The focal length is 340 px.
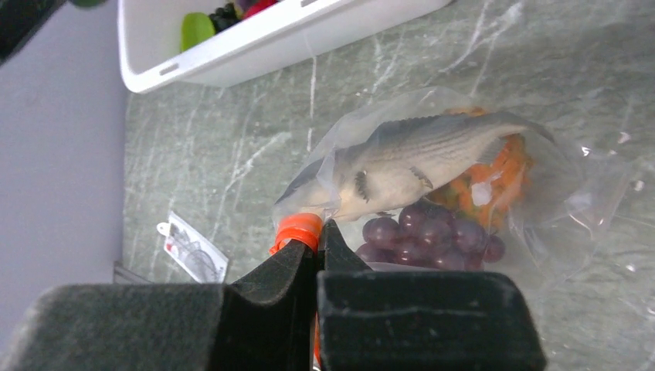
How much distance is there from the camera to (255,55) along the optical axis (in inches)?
15.20

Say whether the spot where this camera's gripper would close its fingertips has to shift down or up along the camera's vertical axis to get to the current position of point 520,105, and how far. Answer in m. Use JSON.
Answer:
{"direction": "up", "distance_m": 0.092}

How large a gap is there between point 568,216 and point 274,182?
1.149 feet

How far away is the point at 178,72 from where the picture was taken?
0.36 metres

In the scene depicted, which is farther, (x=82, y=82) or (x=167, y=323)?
(x=82, y=82)

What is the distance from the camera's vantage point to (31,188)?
616 millimetres

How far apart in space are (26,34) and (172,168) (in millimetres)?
390

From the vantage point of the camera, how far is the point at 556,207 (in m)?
0.27

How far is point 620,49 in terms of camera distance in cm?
27.2

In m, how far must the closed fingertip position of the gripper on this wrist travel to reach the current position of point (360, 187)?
0.04

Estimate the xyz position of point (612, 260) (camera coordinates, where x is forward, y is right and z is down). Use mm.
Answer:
(278, 234, 64)

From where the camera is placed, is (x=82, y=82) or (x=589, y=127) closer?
(x=589, y=127)

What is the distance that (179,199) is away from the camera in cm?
61.6

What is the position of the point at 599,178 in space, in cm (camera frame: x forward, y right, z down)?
(27.6, 22.2, -0.5)

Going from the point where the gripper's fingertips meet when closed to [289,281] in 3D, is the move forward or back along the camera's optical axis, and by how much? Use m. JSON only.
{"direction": "back", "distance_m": 0.069}

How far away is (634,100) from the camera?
0.27 m

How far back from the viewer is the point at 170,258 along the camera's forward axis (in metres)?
0.64

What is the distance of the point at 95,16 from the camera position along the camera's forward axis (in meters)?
0.68

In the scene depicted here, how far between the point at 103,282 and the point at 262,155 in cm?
53.5

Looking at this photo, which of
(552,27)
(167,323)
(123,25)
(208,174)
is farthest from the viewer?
(208,174)

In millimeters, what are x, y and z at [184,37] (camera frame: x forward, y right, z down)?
(466, -209, -205)

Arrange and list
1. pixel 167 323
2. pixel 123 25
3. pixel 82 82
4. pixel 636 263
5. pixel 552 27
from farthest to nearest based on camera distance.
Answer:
pixel 82 82 > pixel 123 25 > pixel 552 27 > pixel 636 263 > pixel 167 323

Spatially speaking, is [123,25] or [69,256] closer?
[123,25]

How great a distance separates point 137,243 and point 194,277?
0.668ft

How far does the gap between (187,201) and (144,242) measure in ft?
0.59

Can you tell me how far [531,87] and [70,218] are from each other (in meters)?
0.82

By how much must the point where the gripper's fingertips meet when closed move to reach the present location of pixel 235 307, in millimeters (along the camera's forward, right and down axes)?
(-110, -6, -4)
